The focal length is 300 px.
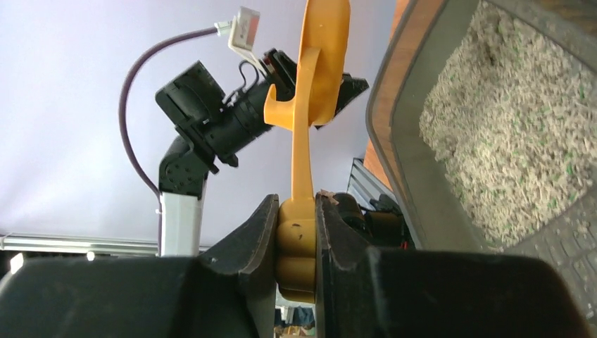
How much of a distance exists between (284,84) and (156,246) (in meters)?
0.65

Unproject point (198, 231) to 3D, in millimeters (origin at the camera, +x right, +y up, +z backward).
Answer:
(-144, -96, -451)

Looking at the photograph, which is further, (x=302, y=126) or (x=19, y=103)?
(x=19, y=103)

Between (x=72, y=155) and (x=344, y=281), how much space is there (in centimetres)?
83.3

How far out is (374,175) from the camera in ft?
2.17

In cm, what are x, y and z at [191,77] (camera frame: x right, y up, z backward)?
(-11.9, 10.2, -34.2)

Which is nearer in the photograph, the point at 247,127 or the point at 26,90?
the point at 247,127

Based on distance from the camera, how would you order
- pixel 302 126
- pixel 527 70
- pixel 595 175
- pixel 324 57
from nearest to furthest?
pixel 302 126
pixel 324 57
pixel 595 175
pixel 527 70

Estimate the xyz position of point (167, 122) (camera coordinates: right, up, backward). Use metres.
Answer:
(-0.303, 0.106, -0.711)

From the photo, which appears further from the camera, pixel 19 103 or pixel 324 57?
pixel 19 103

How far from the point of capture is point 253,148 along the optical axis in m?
0.75

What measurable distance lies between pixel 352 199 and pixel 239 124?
0.23 meters

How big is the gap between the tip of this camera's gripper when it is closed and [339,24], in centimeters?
11.6

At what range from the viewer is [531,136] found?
0.28m

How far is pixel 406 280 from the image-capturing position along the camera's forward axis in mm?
34

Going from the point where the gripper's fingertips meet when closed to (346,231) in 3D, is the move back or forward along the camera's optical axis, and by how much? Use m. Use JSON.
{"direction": "back", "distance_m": 0.053}

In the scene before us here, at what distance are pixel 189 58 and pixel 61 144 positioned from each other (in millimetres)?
355

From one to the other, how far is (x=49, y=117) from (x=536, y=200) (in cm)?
86.9

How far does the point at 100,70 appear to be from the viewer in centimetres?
64.8

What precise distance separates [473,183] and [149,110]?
665 millimetres

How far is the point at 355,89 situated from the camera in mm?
369

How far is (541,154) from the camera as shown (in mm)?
274

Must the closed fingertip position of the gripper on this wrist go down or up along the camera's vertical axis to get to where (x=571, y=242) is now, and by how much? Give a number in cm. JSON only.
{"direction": "down", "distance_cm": 3.0}

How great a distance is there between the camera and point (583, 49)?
0.18 meters

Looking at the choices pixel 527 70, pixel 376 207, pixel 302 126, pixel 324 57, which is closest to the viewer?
pixel 302 126

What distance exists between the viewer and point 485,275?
0.107ft

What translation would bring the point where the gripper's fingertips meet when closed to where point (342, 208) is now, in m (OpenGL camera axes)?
(0.074, -0.046, -0.322)
